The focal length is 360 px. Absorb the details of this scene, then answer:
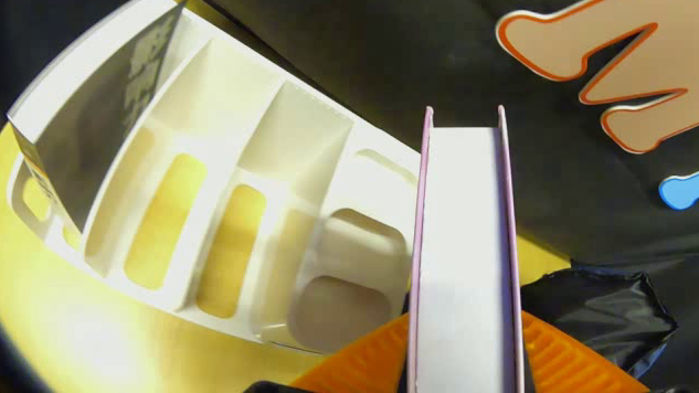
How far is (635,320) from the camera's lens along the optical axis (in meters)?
0.329

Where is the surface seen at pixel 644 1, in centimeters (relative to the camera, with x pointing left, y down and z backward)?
(-23.7, -19.2, -17.7)

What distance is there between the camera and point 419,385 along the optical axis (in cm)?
8.7

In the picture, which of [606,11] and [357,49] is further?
[357,49]

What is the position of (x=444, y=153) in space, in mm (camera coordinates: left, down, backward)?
(-33, -17, -120)

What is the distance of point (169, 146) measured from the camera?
0.386 meters

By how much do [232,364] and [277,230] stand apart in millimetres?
186

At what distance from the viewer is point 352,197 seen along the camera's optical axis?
0.327 m

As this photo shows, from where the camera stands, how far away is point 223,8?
407 millimetres

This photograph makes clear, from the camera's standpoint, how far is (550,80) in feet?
1.031

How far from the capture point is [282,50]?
0.430 m

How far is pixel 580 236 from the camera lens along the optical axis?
26.57 inches

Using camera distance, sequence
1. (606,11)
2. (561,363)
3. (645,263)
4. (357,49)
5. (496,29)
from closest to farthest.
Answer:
(561,363), (606,11), (496,29), (357,49), (645,263)

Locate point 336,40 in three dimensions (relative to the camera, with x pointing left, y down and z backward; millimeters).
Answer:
(27, -202, -379)

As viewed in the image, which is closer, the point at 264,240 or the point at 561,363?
the point at 561,363

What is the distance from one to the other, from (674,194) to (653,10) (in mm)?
483

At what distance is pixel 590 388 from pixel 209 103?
385 mm

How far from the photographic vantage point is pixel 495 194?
0.352 ft

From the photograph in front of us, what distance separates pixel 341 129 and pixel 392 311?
199 mm

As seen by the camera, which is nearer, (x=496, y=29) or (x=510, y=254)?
(x=510, y=254)

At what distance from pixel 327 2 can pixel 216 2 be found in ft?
0.618

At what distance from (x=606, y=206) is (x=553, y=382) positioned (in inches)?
24.35

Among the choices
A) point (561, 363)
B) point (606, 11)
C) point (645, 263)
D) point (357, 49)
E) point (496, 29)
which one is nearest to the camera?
point (561, 363)
